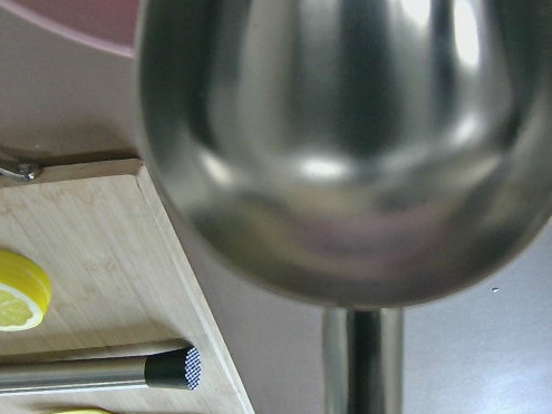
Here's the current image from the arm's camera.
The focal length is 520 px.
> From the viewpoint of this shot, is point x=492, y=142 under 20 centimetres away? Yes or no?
Yes.
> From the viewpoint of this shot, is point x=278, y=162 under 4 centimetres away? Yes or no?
No.
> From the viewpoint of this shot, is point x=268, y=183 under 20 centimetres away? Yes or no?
Yes.
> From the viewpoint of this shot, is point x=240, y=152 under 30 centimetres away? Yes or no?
Yes.
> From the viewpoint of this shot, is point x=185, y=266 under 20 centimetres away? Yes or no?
No.
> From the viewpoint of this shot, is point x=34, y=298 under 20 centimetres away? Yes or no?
No.
